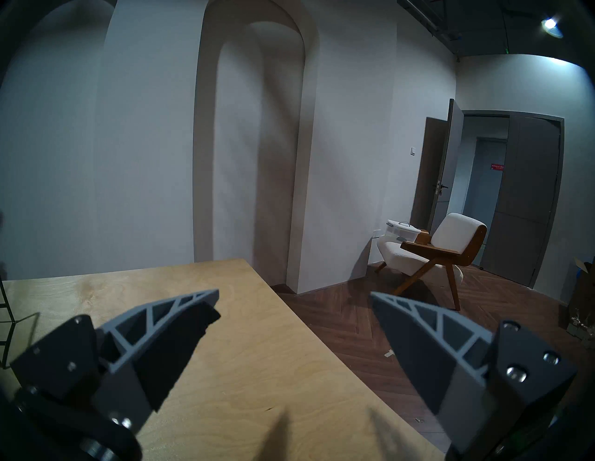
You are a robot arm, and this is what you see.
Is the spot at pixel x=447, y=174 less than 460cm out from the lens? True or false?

true

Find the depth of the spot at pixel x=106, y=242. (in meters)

about 1.057m

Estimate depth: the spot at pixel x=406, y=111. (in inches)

about 92.2in

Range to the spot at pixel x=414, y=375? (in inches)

about 3.0in

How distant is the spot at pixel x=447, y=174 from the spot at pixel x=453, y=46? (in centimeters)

about 190.4cm

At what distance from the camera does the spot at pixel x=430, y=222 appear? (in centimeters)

about 275.6cm

